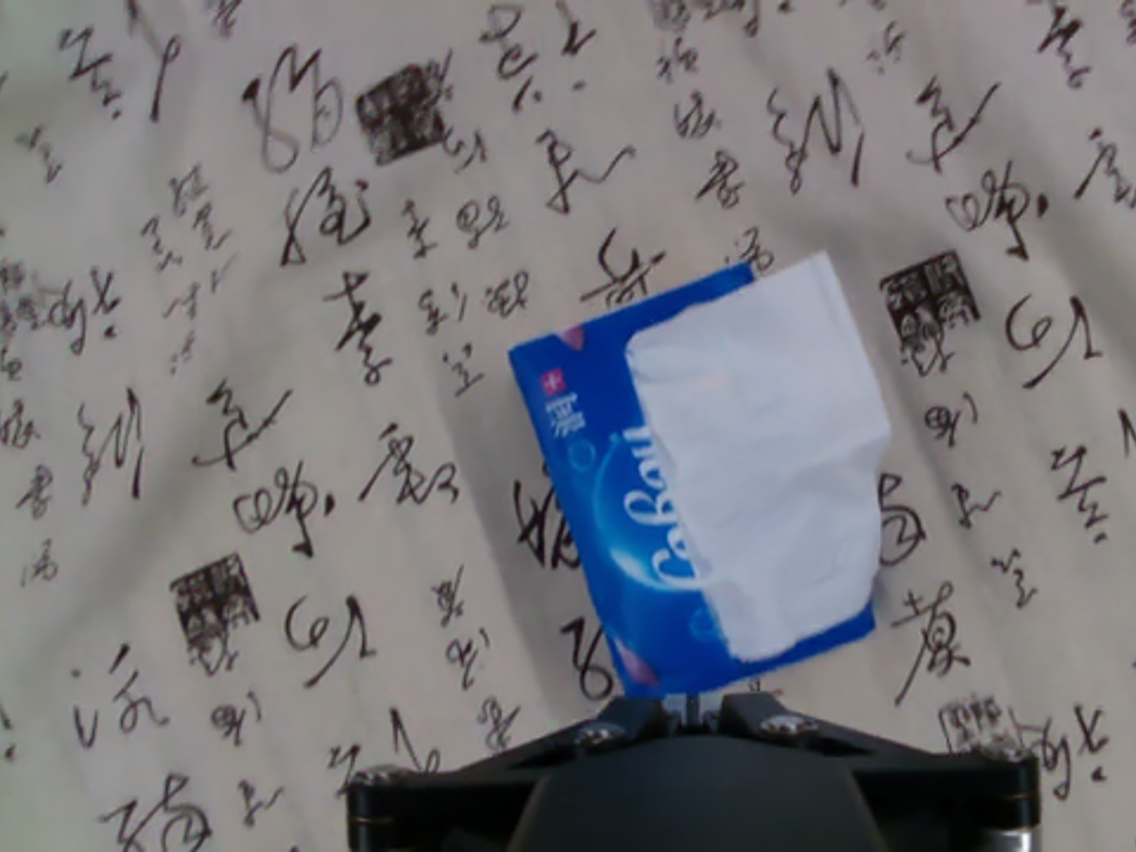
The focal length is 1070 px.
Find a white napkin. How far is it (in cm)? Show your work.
Pixel: (756, 386)
Opposite edges: (727, 295), (831, 625)
Size in pixels = sqrt((831 - 727)**2 + (625 - 295)**2) = 346 px
True size ~ 11.9 cm
Depth = focal length * true size / size in pixels = 1070 * 11.9 / 346 = 36.8 cm
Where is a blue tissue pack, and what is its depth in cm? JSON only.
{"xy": [673, 659], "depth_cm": 37.0}
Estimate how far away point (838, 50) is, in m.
0.419
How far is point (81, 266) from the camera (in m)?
0.439
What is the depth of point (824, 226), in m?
0.418
